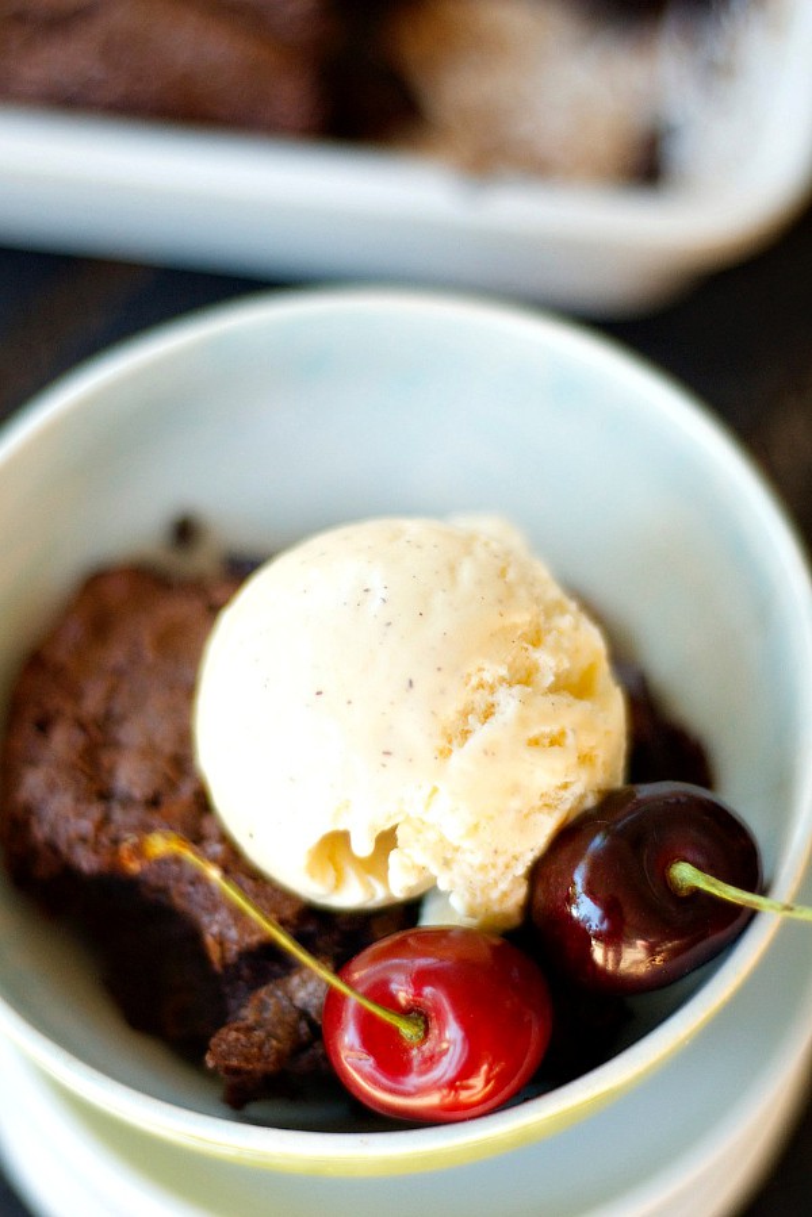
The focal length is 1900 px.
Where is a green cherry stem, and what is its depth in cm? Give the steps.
Position in the image: (267, 922)
Edge pixels: (137, 839), (424, 1036)
Size in pixels = √((424 - 137)² + (1036 - 839)²) = 348 px
Physical size ≈ 3.8 cm
Distance from the camera = focal length · physical size / size in pixels = 1900 · 3.8 / 348 = 20.7 cm
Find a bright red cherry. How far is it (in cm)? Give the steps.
Position in the image: (412, 1006)
Edge pixels: (119, 852), (533, 1071)
Size in pixels = √((533 - 119)² + (1071 - 852)²) = 468 px
Physical size ≈ 5.1 cm
Distance from the camera = focal length · physical size / size in pixels = 1900 · 5.1 / 468 = 20.7 cm
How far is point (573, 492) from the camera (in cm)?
27.2
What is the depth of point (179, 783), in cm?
23.9
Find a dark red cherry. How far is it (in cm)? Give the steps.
Position in the image: (635, 887)
Edge pixels: (548, 958), (738, 817)
Size in pixels = √((738 - 548)² + (958 - 817)²) = 237 px
Physical size ≈ 2.6 cm
Distance from the camera = focal length · physical size / size in pixels = 1900 · 2.6 / 237 = 20.8 cm
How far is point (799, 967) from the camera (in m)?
0.23
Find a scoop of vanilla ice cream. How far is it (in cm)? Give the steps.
Position in the image: (405, 717)
Edge pixels: (194, 725), (620, 705)
Size in pixels = √((620 - 194)² + (725 - 705)²) = 426 px
Physical size ≈ 4.9 cm
Distance from the camera = focal length · physical size / size in pixels = 1900 · 4.9 / 426 = 21.9 cm
